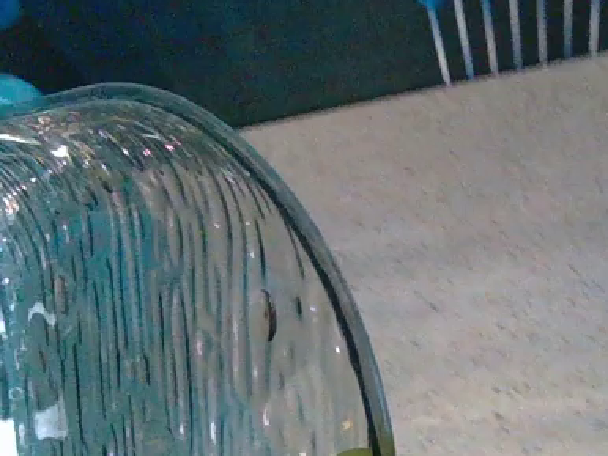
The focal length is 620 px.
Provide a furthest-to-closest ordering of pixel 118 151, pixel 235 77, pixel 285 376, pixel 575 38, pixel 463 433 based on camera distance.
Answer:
pixel 235 77
pixel 575 38
pixel 463 433
pixel 118 151
pixel 285 376

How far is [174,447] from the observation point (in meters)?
0.152

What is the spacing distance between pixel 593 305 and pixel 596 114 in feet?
0.479

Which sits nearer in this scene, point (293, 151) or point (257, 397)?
point (257, 397)

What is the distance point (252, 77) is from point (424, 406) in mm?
275

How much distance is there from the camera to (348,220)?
44.5 cm

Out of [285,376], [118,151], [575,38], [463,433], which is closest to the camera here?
[285,376]

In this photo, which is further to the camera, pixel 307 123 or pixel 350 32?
pixel 307 123

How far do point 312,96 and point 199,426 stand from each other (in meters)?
0.378

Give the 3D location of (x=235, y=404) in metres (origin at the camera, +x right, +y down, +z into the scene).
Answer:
(-0.016, 0.041, 0.144)

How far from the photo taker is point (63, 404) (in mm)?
167

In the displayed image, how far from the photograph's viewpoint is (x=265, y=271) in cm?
14.3

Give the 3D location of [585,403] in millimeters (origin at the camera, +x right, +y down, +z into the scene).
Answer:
(159, 100, 328)

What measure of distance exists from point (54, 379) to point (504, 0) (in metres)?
0.368

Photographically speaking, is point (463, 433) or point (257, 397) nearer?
point (257, 397)

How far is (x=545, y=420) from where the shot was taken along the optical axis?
0.331 m

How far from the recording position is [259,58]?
0.465 metres

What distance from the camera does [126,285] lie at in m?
0.162

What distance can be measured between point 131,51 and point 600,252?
352mm

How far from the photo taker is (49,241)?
16.7 centimetres

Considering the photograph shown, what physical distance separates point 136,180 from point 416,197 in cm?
30.2

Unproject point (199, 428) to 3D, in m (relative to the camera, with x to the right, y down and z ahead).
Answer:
(-0.025, 0.048, 0.149)

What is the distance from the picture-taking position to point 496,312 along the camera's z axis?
37.2cm
